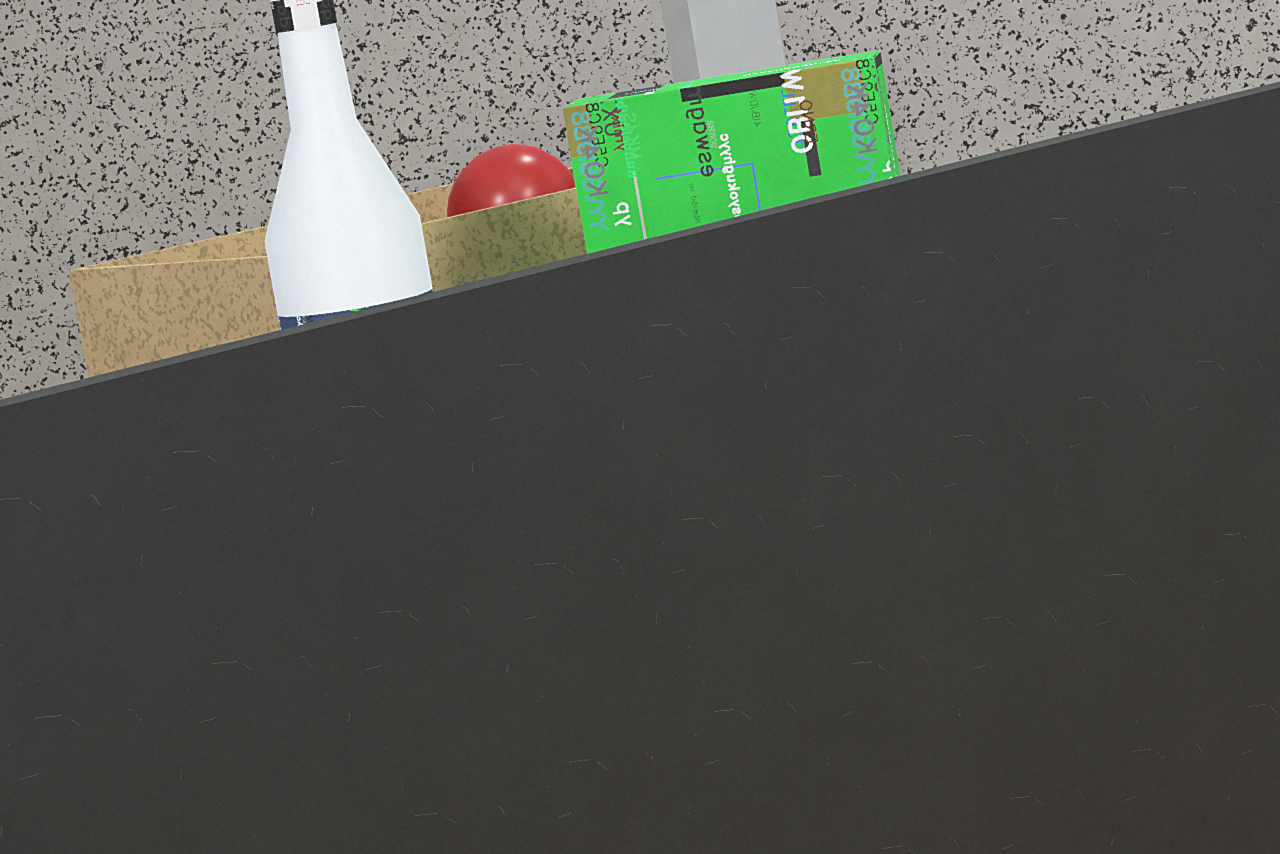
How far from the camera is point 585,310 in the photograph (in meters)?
1.562

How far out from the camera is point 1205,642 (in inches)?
69.88

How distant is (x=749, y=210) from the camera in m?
2.228

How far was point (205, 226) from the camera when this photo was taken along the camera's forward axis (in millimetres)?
4936

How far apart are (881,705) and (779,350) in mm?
140

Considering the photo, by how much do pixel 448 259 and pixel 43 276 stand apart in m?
2.706

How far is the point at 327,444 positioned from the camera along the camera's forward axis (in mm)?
1486

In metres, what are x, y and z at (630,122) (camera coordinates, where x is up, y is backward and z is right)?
(0.151, -2.228, -0.005)

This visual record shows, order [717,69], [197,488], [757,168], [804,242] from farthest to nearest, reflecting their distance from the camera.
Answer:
[717,69], [757,168], [804,242], [197,488]

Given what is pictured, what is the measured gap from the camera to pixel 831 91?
2214 mm

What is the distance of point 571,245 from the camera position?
2.383 m

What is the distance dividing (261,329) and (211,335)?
0.045 metres

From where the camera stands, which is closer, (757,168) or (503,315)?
(503,315)

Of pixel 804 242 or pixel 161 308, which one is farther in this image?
pixel 161 308

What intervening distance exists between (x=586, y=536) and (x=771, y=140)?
68.9 cm

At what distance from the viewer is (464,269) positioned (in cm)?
233.6

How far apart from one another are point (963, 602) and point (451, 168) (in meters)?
3.232

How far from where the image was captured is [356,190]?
84.04 inches

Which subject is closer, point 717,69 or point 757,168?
point 757,168

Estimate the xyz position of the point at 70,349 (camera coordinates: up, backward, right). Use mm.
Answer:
(86, -4983, -633)

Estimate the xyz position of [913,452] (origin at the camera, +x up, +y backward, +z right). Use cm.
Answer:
(-0.9, -166.8, 10.2)

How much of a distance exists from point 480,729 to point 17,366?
11.583 feet

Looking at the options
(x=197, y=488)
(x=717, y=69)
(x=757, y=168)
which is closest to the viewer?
(x=197, y=488)
